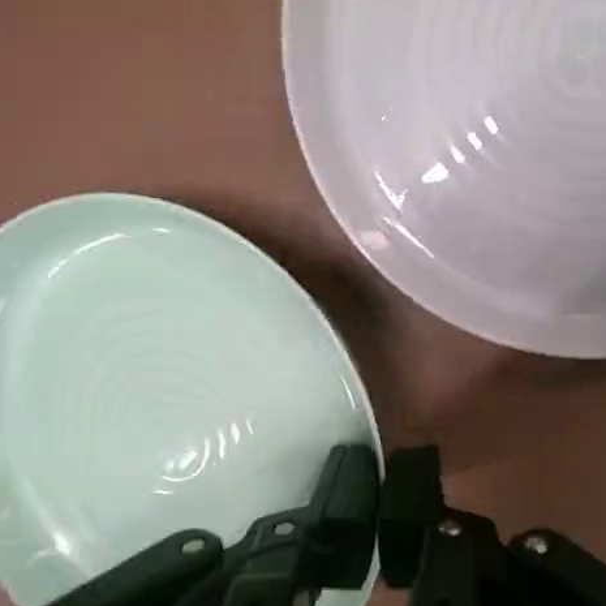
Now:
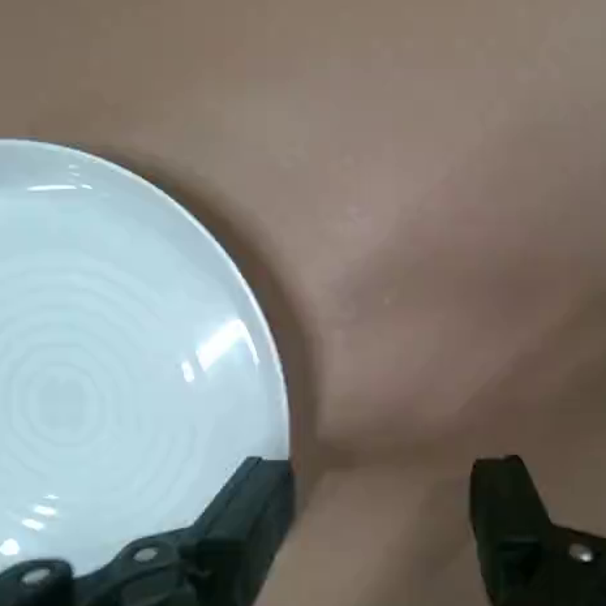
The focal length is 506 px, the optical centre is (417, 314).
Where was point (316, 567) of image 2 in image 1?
out of view
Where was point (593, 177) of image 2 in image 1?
out of view
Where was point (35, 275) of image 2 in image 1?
out of view
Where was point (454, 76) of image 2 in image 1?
out of view
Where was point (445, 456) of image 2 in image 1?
out of view
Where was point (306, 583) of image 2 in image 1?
out of view
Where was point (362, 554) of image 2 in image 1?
out of view
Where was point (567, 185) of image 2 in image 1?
out of view
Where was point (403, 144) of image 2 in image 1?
out of view
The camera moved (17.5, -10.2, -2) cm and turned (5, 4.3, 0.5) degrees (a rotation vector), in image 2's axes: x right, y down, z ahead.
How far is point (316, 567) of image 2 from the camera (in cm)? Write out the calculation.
Match in image 1: out of view, so can't triangulate
Depth: about 18.4 cm
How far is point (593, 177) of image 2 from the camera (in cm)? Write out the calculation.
Match in image 1: out of view, so can't triangulate
Depth: about 16.5 cm
